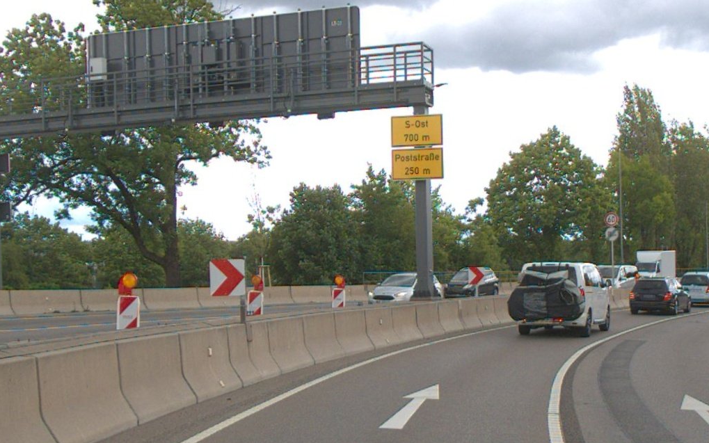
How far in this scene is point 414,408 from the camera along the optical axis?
13.3 metres

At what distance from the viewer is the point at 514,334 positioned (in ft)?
94.3

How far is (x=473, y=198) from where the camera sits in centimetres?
7931

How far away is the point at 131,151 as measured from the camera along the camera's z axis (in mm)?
52291

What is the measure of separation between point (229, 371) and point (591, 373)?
682 centimetres

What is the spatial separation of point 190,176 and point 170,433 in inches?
1780

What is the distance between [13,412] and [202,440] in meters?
2.21

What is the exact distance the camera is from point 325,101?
102 feet

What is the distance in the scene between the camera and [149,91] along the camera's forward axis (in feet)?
113

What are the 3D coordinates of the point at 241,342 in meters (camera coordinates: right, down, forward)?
(-1.60, 1.63, 15.79)

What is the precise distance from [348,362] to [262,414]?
7299 millimetres

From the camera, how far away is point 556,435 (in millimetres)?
11301

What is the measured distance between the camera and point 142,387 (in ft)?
38.6

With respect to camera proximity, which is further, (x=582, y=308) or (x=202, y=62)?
(x=202, y=62)

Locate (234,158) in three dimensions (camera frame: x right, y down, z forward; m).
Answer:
(-5.72, -2.87, 53.94)

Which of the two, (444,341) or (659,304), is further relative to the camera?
(659,304)

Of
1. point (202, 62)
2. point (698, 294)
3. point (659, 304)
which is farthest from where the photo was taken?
point (698, 294)

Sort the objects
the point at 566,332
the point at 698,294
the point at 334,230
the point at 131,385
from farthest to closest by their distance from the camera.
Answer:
the point at 334,230 > the point at 698,294 > the point at 566,332 > the point at 131,385

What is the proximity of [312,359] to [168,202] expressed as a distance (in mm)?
35587

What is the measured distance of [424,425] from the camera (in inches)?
469

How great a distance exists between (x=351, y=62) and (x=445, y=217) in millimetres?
47028

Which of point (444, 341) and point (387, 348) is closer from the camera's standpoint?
point (387, 348)

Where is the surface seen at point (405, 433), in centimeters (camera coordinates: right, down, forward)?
(51, 203, 1121)
